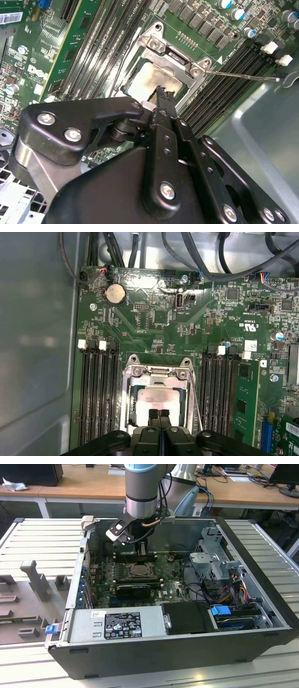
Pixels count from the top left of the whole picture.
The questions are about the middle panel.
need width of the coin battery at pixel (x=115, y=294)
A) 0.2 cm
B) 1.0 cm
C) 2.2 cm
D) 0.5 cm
C)
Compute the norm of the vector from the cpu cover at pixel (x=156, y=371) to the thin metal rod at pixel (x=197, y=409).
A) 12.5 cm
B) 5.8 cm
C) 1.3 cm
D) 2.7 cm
B)
